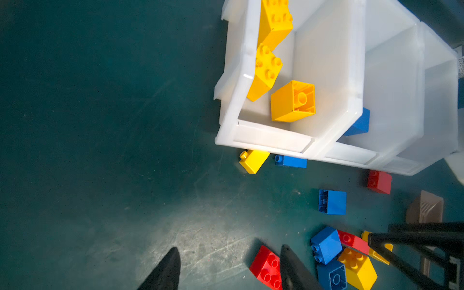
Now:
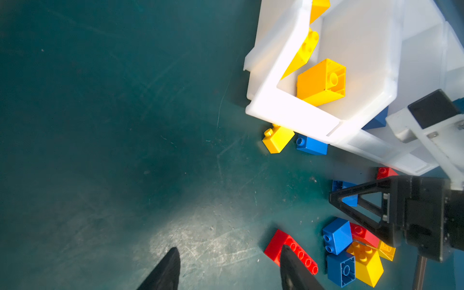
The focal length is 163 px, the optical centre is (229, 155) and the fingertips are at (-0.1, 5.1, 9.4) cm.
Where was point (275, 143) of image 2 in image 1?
[250, 165]
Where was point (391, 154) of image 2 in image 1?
[375, 160]
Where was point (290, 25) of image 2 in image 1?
[239, 68]
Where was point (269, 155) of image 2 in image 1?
[247, 175]
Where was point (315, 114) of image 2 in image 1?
[283, 136]
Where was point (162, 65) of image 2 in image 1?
[134, 108]
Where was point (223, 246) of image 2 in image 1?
[207, 267]
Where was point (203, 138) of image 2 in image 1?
[178, 169]
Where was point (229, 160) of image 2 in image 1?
[206, 186]
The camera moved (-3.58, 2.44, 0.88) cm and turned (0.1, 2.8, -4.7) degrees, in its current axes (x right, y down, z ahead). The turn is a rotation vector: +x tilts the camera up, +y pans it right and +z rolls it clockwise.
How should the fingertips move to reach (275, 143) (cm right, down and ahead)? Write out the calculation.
Same point in image 1: (250, 165)
Lens distortion: small
With the camera's turn undone = (250, 165) rotated by (-0.1, -2.8, 4.7) degrees = (241, 167)
Disparity in x = 241 - 275 = -34 px
Pixels from centre = 241 - 229 = 12 px
Depth = (focal length * move right - pixels from centre * move ahead) / disparity = (163 * (-3.58) - 12 * 0.88) / (-34) = (-583.54 - 10.56) / (-34) = -594.1 / (-34) = 17.5 cm
Right of the camera = (x - centre x) * depth / focal length = (275 - 229) * 17.5 / 163 = 4.9 cm
Down from the camera = (y - centre y) * depth / focal length = (143 - 155) * 17.5 / 163 = -1.3 cm
Offset = (right, down, depth) - fingertips = (4.9, -1.3, 17.5) - (-0.1, 5.1, 9.4) = (5.0, -6.4, 8.1) cm
Between the fingers? no
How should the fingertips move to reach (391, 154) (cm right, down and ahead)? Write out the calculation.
Same point in image 1: (375, 160)
Lens distortion: small
With the camera's turn undone = (375, 160) rotated by (-0.1, -2.8, 4.7) degrees = (360, 171)
Disparity in x = 360 - 391 = -31 px
Pixels from centre = 360 - 229 = 131 px
Depth = (focal length * move right - pixels from centre * move ahead) / disparity = (163 * (-3.58) - 131 * 0.88) / (-31) = (-583.54 - 115.28) / (-31) = -698.82 / (-31) = 22.5 cm
Right of the camera = (x - centre x) * depth / focal length = (391 - 229) * 22.5 / 163 = 22.4 cm
Down from the camera = (y - centre y) * depth / focal length = (154 - 155) * 22.5 / 163 = -0.1 cm
Offset = (right, down, depth) - fingertips = (22.4, -0.1, 22.5) - (-0.1, 5.1, 9.4) = (22.5, -5.2, 13.1) cm
Between the fingers? no
